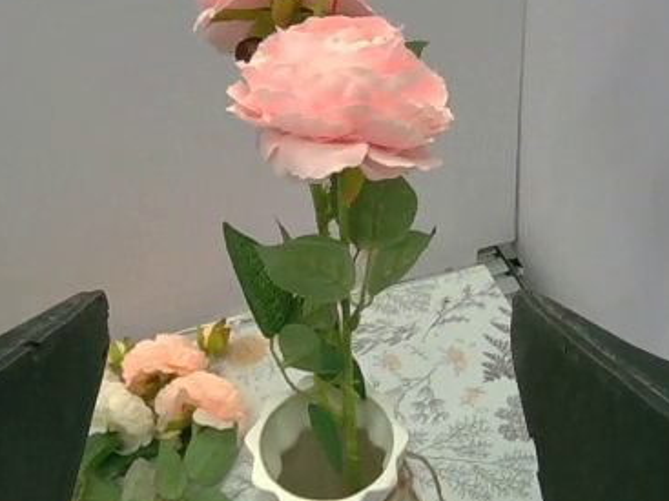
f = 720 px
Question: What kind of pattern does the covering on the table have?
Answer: It has a botanical print of grey leafy sprigs and small flowers on a pale background.

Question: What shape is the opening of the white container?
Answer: Round, with a scalloped outer edge

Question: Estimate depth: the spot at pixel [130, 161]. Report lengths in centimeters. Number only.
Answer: 58.3

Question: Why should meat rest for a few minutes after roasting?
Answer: Resting helps the meat hold on to its juices when it is cut.

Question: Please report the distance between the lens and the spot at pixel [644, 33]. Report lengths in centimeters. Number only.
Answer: 44.2

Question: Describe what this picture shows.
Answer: A gripper's dark fingers frame a tall pink artificial-looking flower standing in a white container, with more flowers lying on the surface to the left.

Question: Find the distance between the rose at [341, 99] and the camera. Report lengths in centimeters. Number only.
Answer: 22.6

